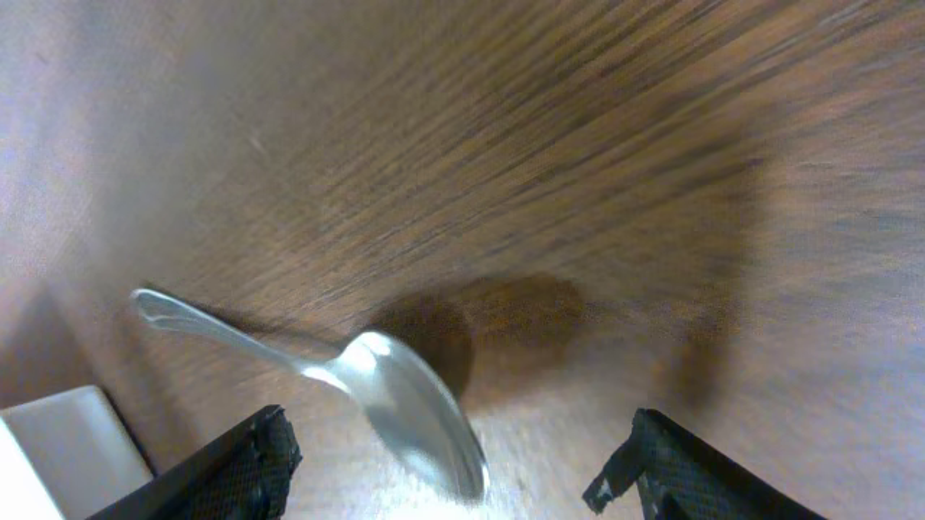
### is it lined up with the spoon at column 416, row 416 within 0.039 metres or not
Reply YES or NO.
YES

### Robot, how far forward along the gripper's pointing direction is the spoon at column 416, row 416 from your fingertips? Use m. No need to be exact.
0.03

